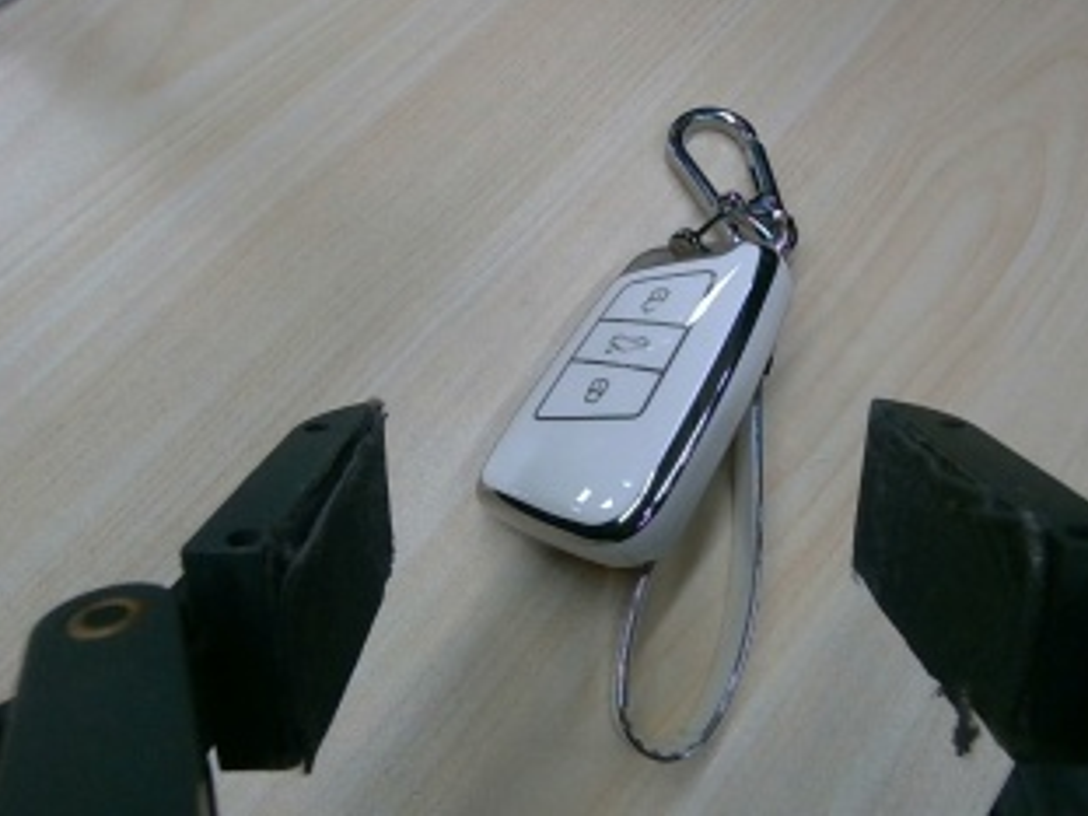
length of the fob seen at <638, 397>: 6.3 centimeters
the fob seen at <638, 397> depth estimate: 13.5 centimeters
